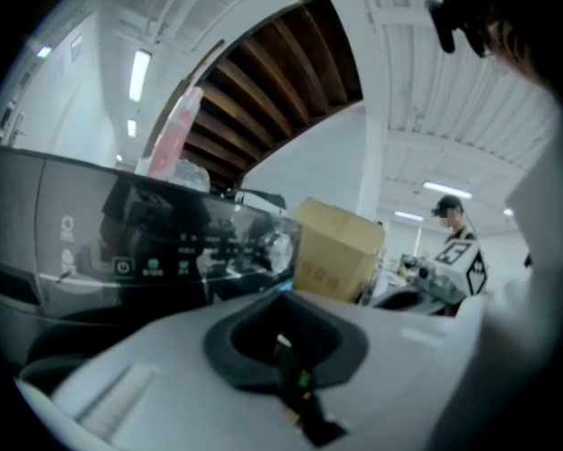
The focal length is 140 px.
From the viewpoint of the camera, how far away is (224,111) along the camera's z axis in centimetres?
101.4

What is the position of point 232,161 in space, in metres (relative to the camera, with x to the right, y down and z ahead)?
(-0.673, -0.888, 1.706)

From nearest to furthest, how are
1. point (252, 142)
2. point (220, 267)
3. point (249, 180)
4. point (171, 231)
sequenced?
1. point (171, 231)
2. point (220, 267)
3. point (252, 142)
4. point (249, 180)

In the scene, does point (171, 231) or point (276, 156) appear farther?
point (276, 156)

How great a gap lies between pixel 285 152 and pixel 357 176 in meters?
1.000

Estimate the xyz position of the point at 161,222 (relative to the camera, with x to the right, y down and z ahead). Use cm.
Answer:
(-10.1, -0.2, 9.2)

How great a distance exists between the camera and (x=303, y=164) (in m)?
1.587

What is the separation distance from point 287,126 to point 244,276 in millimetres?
1810

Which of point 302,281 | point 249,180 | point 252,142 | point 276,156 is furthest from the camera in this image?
point 249,180

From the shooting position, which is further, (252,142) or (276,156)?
(276,156)

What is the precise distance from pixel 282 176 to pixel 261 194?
2.201 ft

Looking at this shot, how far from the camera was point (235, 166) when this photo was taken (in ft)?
6.065

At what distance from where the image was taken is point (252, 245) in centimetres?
18.1

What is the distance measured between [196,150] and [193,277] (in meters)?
1.887

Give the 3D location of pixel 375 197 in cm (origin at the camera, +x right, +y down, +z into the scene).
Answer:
(152.4, -45.1, 192.7)

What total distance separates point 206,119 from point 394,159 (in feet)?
10.673

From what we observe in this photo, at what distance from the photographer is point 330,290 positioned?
688mm

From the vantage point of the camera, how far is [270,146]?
5.380 ft

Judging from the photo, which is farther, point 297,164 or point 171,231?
point 297,164

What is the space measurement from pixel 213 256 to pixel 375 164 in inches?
100.16

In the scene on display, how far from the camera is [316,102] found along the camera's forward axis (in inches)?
46.40

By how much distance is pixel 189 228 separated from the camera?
11.2cm

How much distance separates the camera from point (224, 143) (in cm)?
145.2
